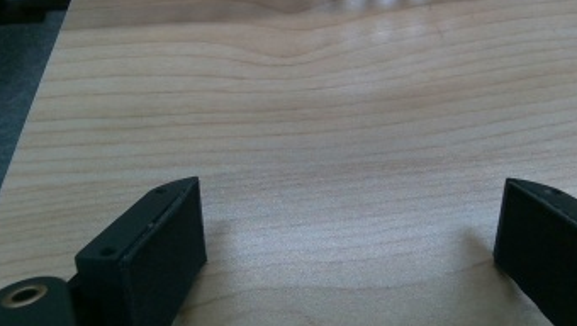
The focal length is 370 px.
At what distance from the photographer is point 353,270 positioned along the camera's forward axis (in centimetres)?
9.8

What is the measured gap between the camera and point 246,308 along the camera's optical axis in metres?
0.095

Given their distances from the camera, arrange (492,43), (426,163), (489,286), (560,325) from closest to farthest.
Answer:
(560,325) < (489,286) < (426,163) < (492,43)

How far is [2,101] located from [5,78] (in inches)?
3.15

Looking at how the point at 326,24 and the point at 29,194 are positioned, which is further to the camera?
the point at 326,24

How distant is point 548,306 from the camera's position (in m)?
0.070

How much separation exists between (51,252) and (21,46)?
1307mm

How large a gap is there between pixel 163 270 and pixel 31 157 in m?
0.081

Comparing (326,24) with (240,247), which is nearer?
(240,247)

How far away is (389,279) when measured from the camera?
3.78 inches

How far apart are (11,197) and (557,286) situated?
0.146 metres

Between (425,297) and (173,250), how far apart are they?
2.51 inches

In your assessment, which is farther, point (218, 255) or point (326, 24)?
point (326, 24)

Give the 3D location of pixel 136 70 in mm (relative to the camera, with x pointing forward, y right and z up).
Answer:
(141, -55, 34)

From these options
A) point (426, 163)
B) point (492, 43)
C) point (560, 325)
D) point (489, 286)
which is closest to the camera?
point (560, 325)

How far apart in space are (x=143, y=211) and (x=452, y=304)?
78 millimetres

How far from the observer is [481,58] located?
0.440 feet

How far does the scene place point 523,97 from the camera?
0.405 ft

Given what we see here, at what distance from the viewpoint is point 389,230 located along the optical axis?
103mm

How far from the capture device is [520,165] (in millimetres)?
110

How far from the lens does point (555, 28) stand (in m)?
0.140

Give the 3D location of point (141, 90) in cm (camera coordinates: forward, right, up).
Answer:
(13.6, -5.2, 2.5)

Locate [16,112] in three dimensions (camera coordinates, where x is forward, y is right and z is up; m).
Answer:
(1.020, -0.708, 0.130)
